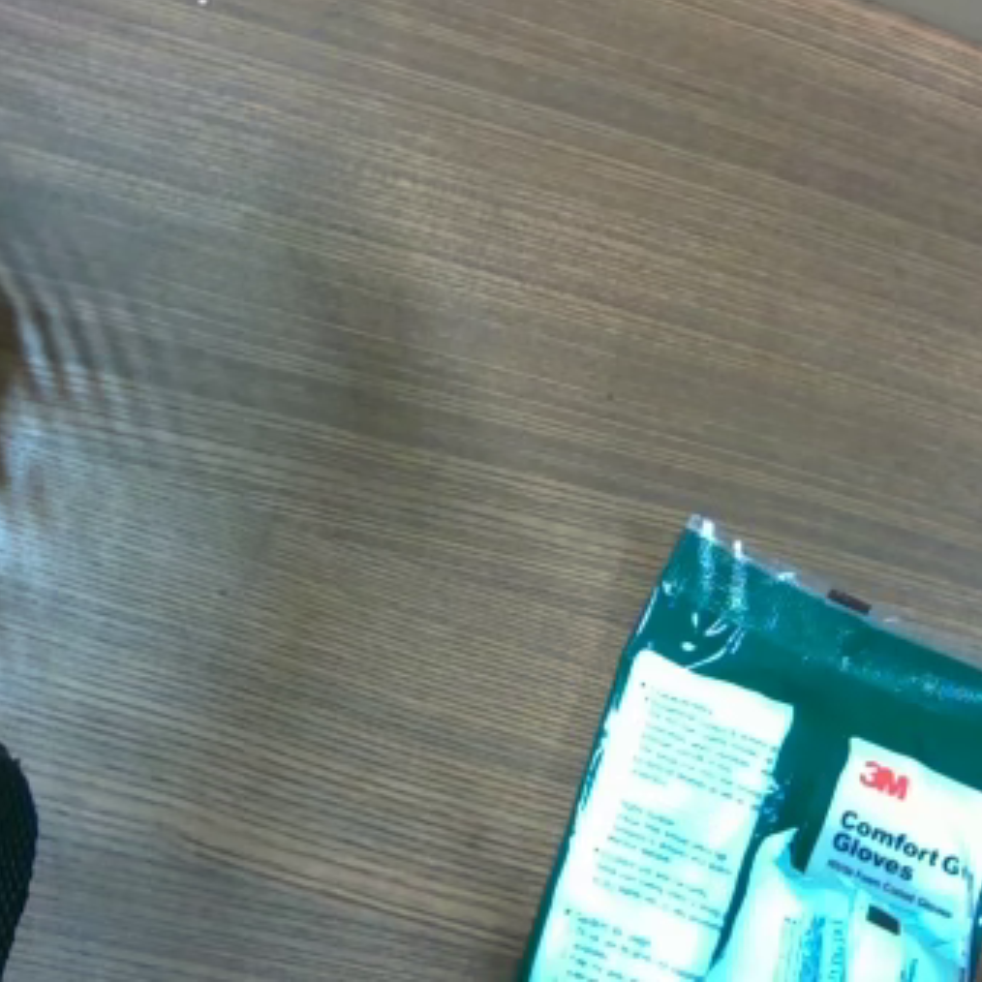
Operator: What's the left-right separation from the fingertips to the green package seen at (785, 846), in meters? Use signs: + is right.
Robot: 0.078
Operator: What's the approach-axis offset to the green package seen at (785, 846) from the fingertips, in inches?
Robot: 5.2
